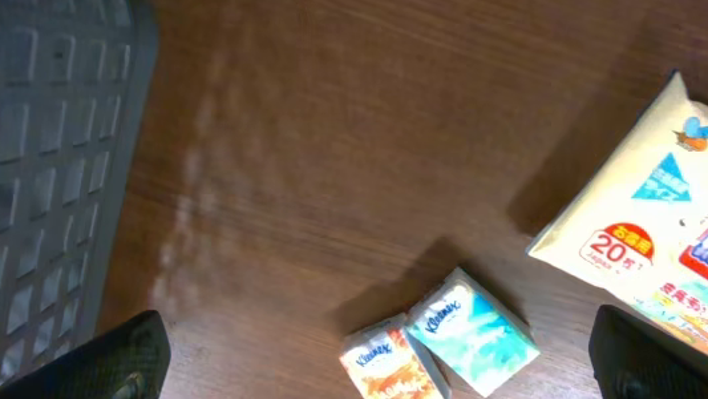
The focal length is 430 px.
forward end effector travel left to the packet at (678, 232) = 14 centimeters
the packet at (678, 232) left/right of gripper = right
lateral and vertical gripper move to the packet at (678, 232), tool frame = right 17 centimeters, then down 7 centimeters
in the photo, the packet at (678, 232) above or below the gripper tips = above
